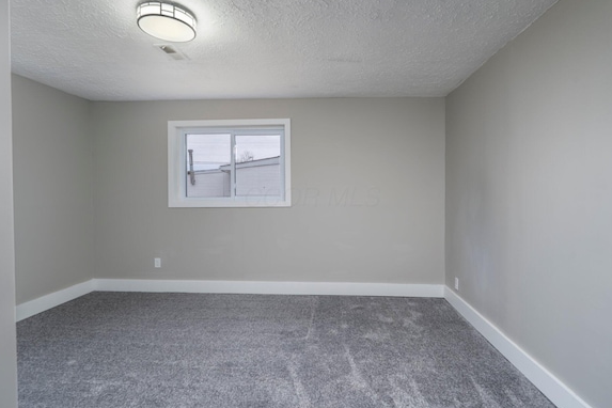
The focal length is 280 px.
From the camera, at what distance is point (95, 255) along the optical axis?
12.0ft

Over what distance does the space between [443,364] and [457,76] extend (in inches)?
98.2

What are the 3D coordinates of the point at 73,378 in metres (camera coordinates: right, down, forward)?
(-1.56, 1.17, 1.96)

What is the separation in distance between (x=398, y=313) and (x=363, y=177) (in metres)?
1.53

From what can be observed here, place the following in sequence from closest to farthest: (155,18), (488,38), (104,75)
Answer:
(155,18) → (488,38) → (104,75)

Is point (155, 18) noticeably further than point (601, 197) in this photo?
Yes

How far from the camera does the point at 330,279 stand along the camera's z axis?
3.43 metres

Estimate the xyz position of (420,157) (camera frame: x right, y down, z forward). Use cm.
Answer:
(136, -55, 329)

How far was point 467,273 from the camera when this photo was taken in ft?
8.98

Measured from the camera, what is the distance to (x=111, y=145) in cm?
357

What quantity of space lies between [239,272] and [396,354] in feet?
6.70

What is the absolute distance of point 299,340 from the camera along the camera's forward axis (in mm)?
2405

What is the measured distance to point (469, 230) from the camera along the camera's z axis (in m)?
2.69

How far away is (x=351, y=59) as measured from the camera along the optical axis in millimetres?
2307

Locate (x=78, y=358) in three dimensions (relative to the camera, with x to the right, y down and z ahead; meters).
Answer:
(-1.71, 1.16, 2.19)

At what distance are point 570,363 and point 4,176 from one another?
2682 millimetres

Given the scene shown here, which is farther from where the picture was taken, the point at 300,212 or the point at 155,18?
the point at 300,212

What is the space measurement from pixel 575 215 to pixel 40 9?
3322mm

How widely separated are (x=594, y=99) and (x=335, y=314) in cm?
251

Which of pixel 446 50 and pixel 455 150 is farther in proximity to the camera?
pixel 455 150

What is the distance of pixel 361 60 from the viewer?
2323 mm

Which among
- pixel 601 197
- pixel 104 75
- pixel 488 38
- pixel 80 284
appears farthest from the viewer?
pixel 80 284

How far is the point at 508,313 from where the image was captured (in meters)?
2.09
